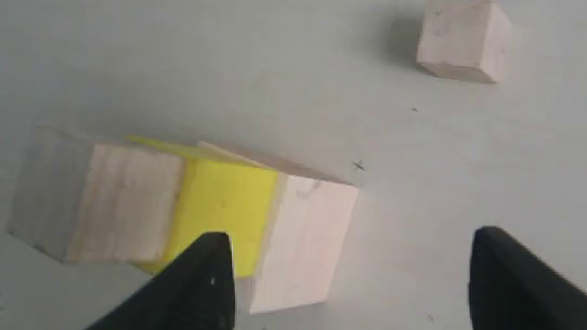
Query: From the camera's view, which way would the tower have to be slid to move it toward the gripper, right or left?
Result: right
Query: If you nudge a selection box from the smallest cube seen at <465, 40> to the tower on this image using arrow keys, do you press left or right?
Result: left
